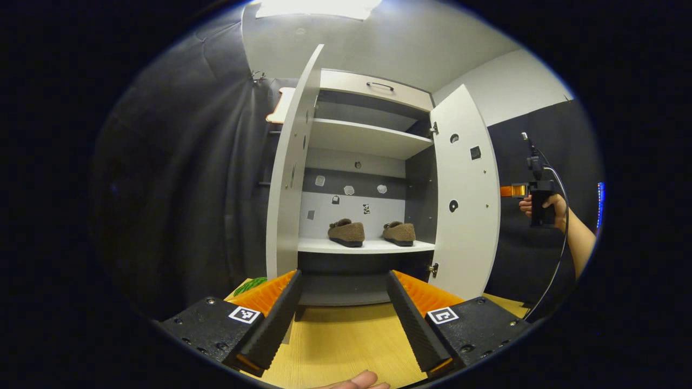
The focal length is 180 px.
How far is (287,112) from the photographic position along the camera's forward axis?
220 mm

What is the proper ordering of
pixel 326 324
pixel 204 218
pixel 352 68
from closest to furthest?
pixel 326 324
pixel 204 218
pixel 352 68

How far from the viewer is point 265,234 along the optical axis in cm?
74.3

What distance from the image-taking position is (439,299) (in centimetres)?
8.2

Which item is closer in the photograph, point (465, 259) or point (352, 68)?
point (465, 259)

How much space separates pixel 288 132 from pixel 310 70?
6.90 inches

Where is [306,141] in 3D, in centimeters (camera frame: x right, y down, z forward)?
(-10.3, -16.5, 42.1)

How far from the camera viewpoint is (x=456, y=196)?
0.434 meters

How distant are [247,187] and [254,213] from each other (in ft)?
0.475

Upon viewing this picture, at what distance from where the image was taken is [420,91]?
1.917 ft

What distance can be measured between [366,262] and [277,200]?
2.131 ft

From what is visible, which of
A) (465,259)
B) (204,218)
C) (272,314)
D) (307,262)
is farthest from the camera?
(307,262)

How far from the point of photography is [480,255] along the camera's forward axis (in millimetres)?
303

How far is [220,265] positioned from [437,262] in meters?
0.858

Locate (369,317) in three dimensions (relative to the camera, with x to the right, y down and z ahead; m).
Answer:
(0.079, 0.458, 0.442)

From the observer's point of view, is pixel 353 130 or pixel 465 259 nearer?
pixel 465 259

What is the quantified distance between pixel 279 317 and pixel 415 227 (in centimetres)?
67.9

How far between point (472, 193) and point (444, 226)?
0.155 m

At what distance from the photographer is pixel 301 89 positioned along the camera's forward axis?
0.749 feet

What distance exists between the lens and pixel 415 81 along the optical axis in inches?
54.82

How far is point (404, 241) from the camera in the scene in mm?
519

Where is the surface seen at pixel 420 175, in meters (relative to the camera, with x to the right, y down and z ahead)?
(0.309, -0.104, 0.661)

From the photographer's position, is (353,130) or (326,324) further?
(353,130)
